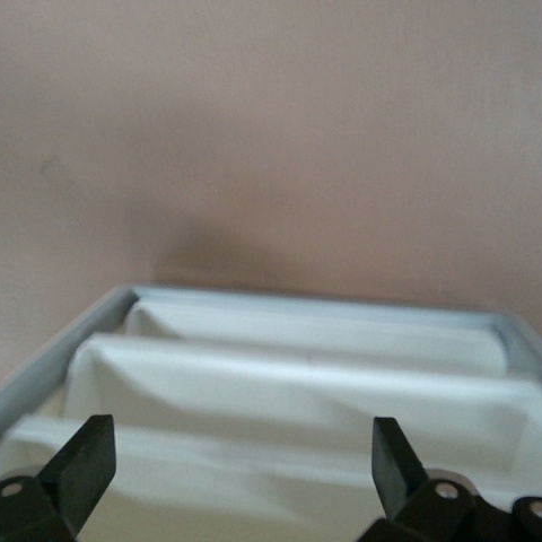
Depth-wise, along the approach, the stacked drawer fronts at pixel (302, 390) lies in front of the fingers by 7.8 centimetres.
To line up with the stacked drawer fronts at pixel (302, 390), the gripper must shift right.
